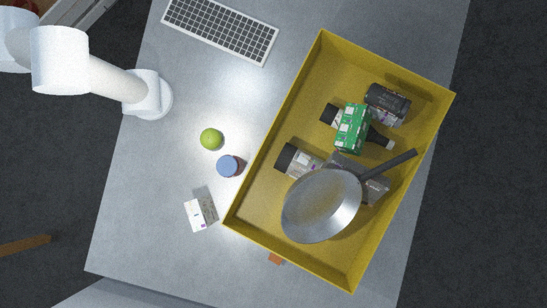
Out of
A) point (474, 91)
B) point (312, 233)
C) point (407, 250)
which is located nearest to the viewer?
point (312, 233)

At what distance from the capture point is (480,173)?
204.6 cm

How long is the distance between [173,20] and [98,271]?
82.8cm

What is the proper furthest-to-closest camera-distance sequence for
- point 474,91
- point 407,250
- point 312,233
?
point 474,91 > point 407,250 > point 312,233

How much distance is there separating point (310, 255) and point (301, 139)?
1.175ft

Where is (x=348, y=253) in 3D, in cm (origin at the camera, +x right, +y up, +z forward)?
(23.0, -30.5, 124.4)

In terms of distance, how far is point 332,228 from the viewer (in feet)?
3.760

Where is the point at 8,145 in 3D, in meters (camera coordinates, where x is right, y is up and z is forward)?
(-1.431, 0.048, 2.203)

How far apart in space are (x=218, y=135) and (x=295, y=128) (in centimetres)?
23.8

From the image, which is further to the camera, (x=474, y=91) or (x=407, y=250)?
(x=474, y=91)

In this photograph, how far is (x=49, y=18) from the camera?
175.0 cm

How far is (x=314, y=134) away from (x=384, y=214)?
31.8 cm

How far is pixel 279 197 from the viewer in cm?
126.3

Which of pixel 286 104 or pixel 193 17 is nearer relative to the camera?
pixel 286 104

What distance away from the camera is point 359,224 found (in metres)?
1.245

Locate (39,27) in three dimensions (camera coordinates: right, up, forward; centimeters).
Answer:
(-45.6, 24.8, 79.6)

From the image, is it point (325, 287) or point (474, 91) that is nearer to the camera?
point (325, 287)

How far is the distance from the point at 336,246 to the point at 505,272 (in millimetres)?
1271

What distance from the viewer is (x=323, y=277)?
1.092m

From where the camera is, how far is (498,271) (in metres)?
2.025

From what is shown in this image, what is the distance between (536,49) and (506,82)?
0.728 feet

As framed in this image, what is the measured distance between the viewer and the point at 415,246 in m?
2.054

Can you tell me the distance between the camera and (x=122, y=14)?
218.7 cm
